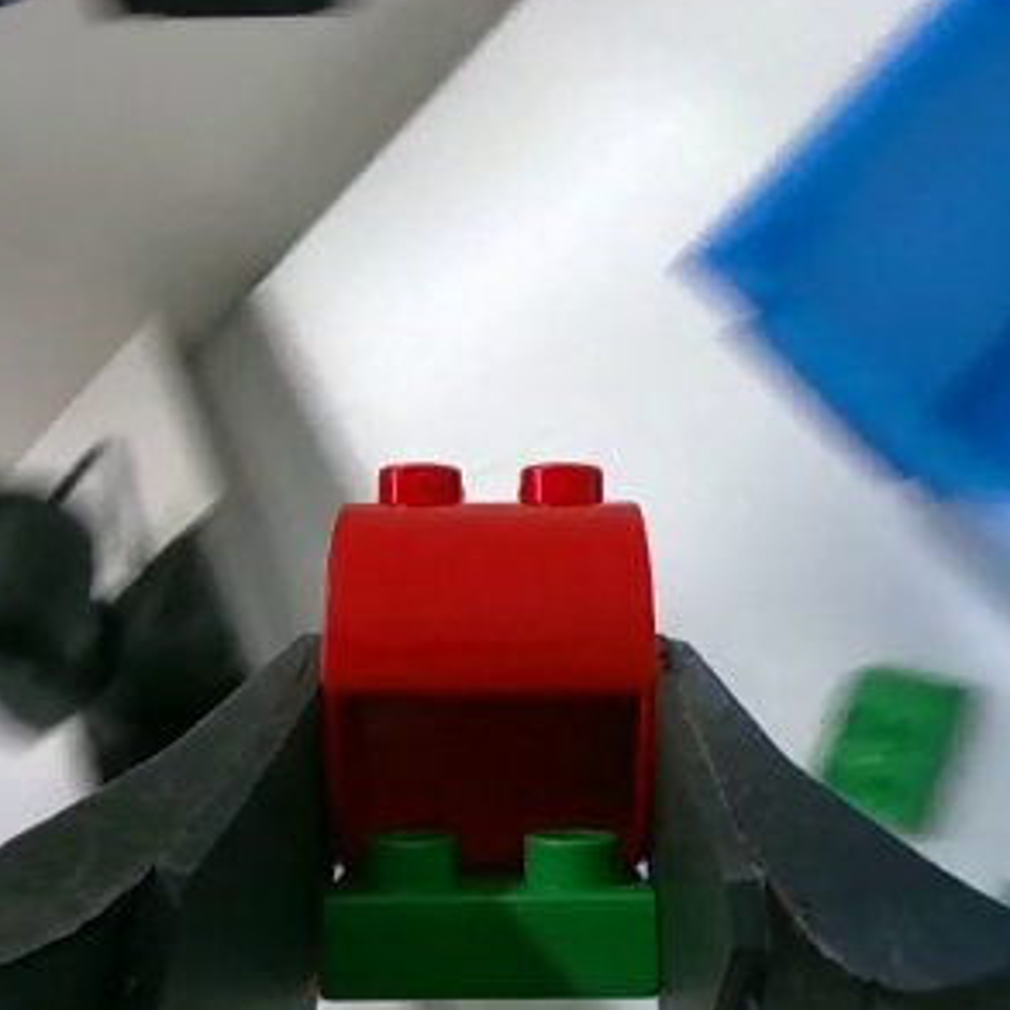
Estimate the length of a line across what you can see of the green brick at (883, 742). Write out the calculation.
Real size ≈ 3.3 cm
Edge pixels: (837, 728), (949, 763)
Apparent size = √((949 − 837)² + (763 − 728)²) = 117 px
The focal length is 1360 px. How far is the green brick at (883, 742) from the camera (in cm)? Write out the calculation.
Depth = focal length × real size / apparent size = 1360 × 3.3 / 117 = 38.4 cm
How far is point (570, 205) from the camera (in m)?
0.628
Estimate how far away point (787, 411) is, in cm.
48.7
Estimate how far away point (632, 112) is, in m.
0.632
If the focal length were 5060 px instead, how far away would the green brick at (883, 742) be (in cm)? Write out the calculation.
Depth = focal length × real size / apparent size = 5060 × 3.3 / 117 = 142.7 cm
